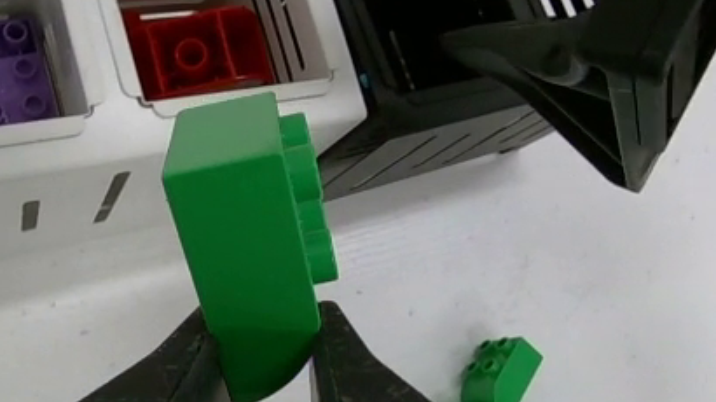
The estimated length of the green lego at (241, 180) is 5.1 cm.
A gripper closing on the green lego at (241, 180) needs an opening of about 2.4 cm.
The depth of the green lego at (241, 180) is 10.5 cm.
